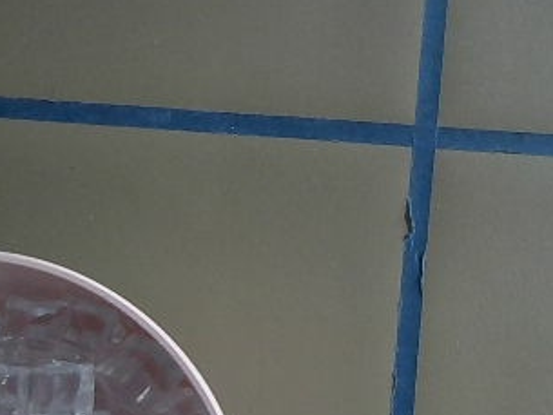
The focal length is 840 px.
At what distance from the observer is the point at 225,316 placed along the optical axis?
0.380 meters

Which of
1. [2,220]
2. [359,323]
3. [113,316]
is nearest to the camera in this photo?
[113,316]

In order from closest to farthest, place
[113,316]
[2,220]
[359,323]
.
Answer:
1. [113,316]
2. [359,323]
3. [2,220]

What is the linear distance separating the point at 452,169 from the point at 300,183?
6.9 centimetres

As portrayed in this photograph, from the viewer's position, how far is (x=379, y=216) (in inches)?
14.82

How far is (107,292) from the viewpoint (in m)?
0.289

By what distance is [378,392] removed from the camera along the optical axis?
1.207 ft

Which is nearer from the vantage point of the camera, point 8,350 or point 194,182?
point 8,350

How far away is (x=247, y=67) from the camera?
0.391 meters

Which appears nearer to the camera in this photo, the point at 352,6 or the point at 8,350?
the point at 8,350

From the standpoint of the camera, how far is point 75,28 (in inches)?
15.86

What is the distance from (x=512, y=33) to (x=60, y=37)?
0.208 meters

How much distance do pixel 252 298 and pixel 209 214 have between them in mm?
43

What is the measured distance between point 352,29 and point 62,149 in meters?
0.145

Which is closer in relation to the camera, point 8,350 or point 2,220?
point 8,350

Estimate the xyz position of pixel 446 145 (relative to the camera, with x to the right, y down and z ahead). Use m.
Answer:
(0.077, -0.028, 0.376)

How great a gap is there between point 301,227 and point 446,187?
6.8cm

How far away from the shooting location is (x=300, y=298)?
0.376m

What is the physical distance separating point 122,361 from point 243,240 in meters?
0.081

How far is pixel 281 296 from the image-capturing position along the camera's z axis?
0.377 metres

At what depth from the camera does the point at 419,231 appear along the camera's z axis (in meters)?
0.374

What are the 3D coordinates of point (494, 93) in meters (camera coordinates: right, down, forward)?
(0.098, -0.052, 0.376)

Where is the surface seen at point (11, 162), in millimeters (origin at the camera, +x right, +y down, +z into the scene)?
(-122, -21, 399)
